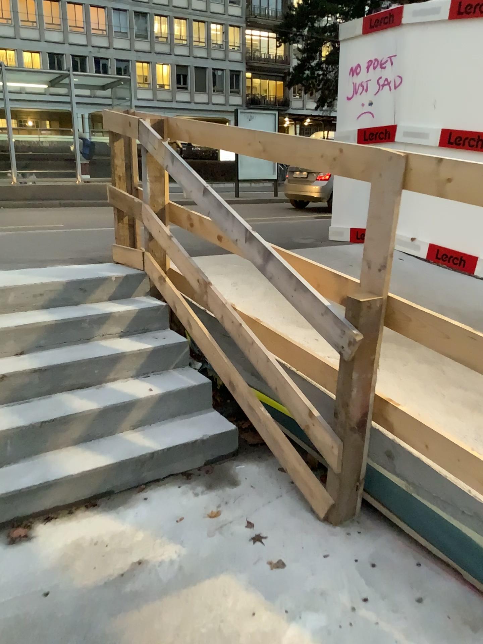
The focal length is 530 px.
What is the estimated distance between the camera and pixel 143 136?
3.20m

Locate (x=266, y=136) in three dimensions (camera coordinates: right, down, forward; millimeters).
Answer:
(125, -852, 2541)

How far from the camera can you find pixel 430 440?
1.97 meters

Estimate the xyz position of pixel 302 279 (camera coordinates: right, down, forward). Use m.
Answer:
(0.27, -0.15, 2.31)

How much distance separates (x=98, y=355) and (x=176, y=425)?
591 millimetres

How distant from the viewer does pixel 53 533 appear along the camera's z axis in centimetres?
224

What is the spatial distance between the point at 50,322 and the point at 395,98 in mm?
3743

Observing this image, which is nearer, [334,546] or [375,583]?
[375,583]

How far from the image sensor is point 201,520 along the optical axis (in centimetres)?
232

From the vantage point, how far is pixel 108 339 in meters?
3.12

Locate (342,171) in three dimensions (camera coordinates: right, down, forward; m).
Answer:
(0.40, -0.57, 2.12)

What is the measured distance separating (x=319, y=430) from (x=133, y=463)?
0.94 meters

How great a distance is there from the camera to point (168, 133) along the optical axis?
3.09 metres

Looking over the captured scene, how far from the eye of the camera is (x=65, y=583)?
197 centimetres

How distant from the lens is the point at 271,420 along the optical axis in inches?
104

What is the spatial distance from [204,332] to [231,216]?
79 centimetres

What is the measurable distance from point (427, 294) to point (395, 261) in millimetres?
724

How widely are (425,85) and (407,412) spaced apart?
357 cm

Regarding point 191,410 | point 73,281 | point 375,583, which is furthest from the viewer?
point 73,281

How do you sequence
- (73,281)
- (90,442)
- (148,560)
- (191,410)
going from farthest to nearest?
(73,281), (191,410), (90,442), (148,560)

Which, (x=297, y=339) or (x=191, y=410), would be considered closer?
(x=297, y=339)

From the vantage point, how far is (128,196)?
3.88m

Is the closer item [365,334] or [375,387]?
[365,334]
